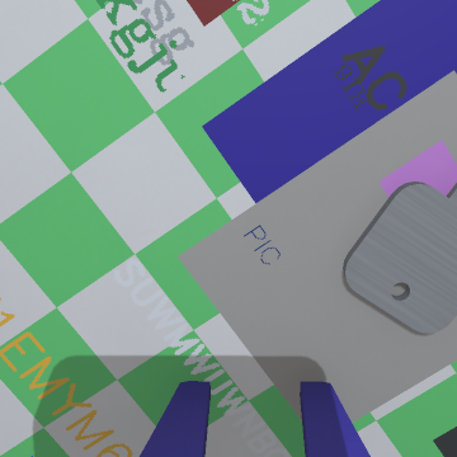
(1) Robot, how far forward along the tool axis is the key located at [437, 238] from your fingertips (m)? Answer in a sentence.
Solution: Projected onto the approach axis, the distance from the fingertips to the key located at [437, 238] comes to 0.007 m.
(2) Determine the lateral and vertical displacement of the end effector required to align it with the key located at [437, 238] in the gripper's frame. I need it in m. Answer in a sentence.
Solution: To center the key located at [437, 238] on the tool axis, the gripper moves 0.037 m to the right and 0.034 m up.
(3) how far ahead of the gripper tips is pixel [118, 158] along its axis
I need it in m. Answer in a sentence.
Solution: For the fingertips to be even with pixel [118, 158], the arm must advance 0.012 m.
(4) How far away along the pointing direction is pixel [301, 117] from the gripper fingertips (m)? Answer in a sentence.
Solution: The approach-axis offset between the TCP and pixel [301, 117] is 0.014 m.
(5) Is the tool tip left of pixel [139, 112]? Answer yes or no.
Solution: No
